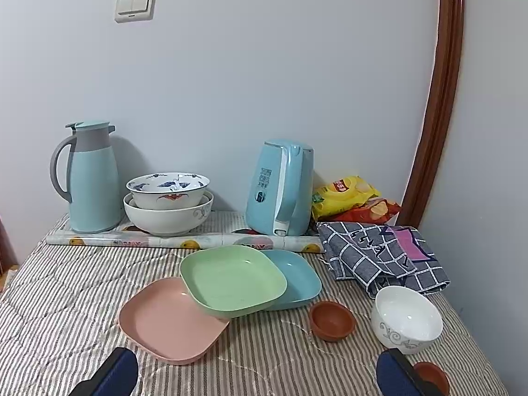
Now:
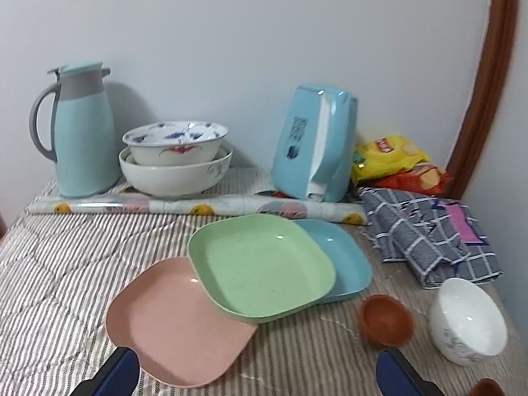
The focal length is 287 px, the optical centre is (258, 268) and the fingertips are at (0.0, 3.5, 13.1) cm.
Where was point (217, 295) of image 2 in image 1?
[201, 300]
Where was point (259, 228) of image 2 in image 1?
[232, 255]
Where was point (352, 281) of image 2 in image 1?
[304, 292]
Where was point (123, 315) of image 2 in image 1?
[130, 318]
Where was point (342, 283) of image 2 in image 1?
[298, 295]
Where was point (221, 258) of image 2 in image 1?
[203, 276]
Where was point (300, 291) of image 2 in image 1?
[261, 297]
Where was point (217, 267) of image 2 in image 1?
[201, 283]
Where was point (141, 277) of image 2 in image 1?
[144, 291]
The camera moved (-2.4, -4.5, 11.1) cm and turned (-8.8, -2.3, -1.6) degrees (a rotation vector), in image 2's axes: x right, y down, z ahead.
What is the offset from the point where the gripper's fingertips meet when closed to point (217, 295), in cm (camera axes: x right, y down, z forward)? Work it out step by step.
Match in image 1: (201, 300)
Lens distortion: small
Without the rotation = (201, 300) rotated by (8.8, 2.3, 1.6) degrees = (213, 254)
Shift in y = 254 − 295 = -41 px
Pixels from centre = 254 − 268 = -14 px
Depth = (focal length × move down − pixels from centre × move ahead) ÷ shift = (287 × (-4.5) − (-14) × 11.1) ÷ (-41) = (-1291.5 − (-155.4)) ÷ (-41) = -1136.1 ÷ (-41) = 27.7 cm
Right of the camera = (x − centre x) × depth ÷ focal length = (217 − 258) × 27.7 ÷ 287 = -4.0 cm
Down from the camera = (y − centre y) × depth ÷ focal length = (295 − 268) × 27.7 ÷ 287 = 2.6 cm
Offset = (right, down, depth) − fingertips = (-4.0, 2.6, 27.7) − (0.0, 3.5, 13.1) = (-4.0, -0.9, 14.6) cm
Is that point where the fingertips would close? no
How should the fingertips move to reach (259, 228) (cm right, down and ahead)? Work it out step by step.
Match in image 1: (232, 255)
Lens distortion: too large to triangulate
Estimated depth ≈ 35.2 cm
Right of the camera = (x − centre x) × depth ÷ focal length = (259 − 258) × 35.2 ÷ 287 = 0.1 cm
Down from the camera = (y − centre y) × depth ÷ focal length = (228 − 268) × 35.2 ÷ 287 = -4.9 cm
Offset = (right, down, depth) − fingertips = (0.1, -4.9, 35.2) − (0.0, 3.5, 13.1) = (0.1, -8.4, 22.1) cm
Is that point where the fingertips would close? no
